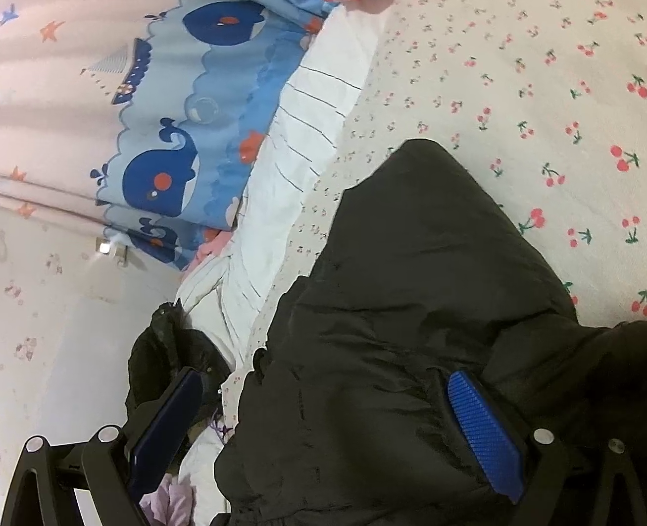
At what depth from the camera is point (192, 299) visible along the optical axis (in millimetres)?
835

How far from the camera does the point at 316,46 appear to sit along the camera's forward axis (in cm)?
52.9

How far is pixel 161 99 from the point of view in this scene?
677 mm

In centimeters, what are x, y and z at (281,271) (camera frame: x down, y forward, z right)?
(1.4, 53.1, -7.3)

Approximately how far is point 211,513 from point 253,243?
1.982 ft

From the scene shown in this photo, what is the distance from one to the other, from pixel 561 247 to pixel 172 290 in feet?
4.309

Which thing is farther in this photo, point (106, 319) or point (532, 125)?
point (106, 319)

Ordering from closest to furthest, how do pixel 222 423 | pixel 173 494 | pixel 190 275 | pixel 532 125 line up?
pixel 532 125, pixel 173 494, pixel 222 423, pixel 190 275

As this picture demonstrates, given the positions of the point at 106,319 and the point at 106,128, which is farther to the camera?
the point at 106,319

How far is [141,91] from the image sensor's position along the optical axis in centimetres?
64.8

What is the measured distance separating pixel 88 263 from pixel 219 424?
937 mm

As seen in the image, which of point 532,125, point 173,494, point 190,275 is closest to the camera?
point 532,125

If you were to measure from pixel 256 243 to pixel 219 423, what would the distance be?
1.471ft

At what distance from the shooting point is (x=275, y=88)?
2.385 feet

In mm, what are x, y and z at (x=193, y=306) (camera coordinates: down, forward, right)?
(124, 827, -380)

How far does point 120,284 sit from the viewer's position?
1118mm

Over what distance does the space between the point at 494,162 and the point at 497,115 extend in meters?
0.042

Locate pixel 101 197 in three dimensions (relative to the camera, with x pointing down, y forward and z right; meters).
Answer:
(-0.217, 0.753, -0.693)

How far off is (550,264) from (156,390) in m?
0.811

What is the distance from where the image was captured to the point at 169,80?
656 mm

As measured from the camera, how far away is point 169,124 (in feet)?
2.366

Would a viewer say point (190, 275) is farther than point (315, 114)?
Yes

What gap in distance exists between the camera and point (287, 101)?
0.593 meters
